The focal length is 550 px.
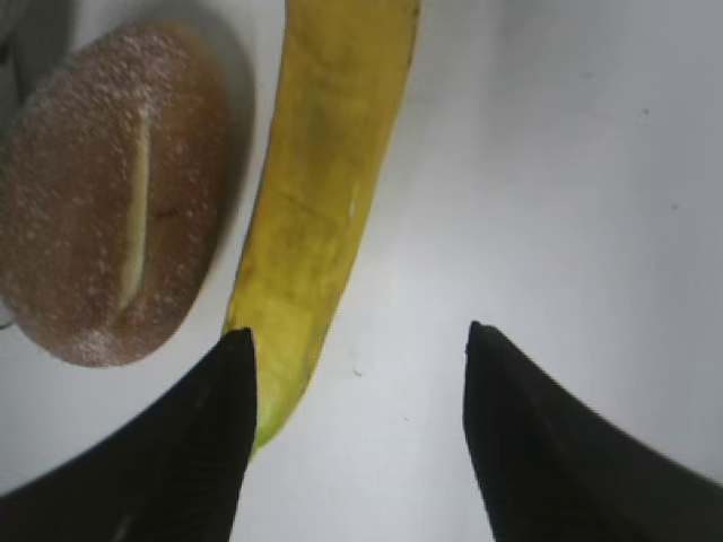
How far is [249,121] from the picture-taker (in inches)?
8.00

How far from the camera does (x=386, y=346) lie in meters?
0.219

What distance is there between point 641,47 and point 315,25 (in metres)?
0.109

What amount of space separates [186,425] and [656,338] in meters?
0.182

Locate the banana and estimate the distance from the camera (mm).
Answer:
[318,203], 174 mm

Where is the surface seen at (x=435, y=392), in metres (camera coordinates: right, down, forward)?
(0.029, 0.057, 0.221)

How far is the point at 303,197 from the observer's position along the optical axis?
0.570 feet

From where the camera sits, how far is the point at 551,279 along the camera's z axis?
20.5 cm

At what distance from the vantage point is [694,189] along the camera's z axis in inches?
7.52

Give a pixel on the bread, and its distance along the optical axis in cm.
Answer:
(107, 191), 15.3 cm

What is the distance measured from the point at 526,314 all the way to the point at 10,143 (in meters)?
0.176

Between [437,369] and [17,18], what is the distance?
0.204 m

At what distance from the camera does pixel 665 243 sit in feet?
0.645

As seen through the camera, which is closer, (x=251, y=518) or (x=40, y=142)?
(x=40, y=142)

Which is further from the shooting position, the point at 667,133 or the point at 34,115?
the point at 667,133

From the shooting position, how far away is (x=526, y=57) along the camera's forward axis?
0.617ft

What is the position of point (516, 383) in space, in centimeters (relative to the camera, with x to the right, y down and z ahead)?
(2.5, 2.2, 9.2)

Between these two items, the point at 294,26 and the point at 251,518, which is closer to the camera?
the point at 294,26

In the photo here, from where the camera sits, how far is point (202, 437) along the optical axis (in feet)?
0.278
